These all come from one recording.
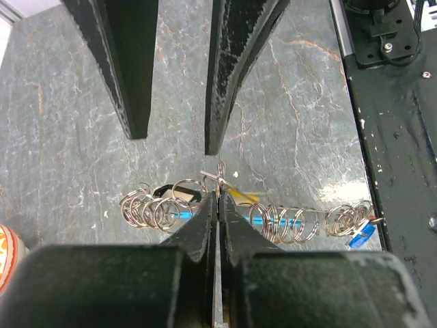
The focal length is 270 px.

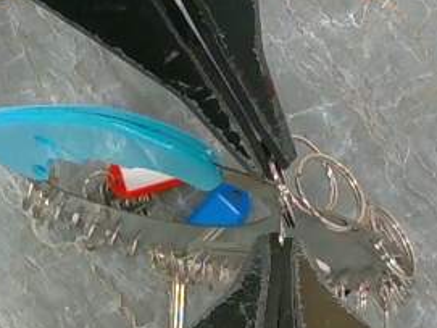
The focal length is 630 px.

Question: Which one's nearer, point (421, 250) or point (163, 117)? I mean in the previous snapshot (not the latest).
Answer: Point (421, 250).

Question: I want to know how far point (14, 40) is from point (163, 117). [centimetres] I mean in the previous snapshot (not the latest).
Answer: 50.6 cm.

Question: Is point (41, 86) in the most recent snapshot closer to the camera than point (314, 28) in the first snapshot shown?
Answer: Yes.

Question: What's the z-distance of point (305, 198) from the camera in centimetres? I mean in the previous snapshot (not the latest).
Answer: 30.8 cm.

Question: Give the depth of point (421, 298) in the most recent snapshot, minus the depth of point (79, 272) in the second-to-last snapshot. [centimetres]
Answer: 31.1 cm.

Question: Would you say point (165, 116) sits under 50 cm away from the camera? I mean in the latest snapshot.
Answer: Yes.

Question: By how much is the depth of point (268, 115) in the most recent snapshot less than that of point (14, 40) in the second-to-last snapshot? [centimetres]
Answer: 49.1 cm.

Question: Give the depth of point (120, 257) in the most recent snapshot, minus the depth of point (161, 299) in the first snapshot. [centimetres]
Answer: 28.3 cm.

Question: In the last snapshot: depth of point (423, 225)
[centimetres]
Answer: 35.2 cm.

